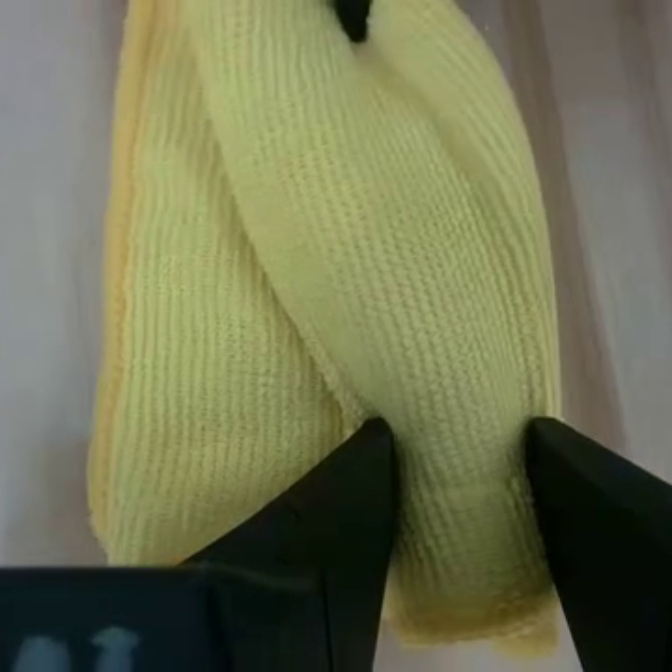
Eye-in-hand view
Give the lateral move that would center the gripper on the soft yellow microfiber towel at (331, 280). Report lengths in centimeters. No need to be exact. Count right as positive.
-2
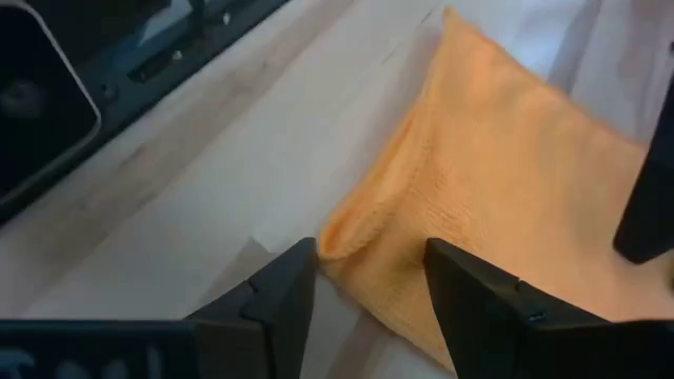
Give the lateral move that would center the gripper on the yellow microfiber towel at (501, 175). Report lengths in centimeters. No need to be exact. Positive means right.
6
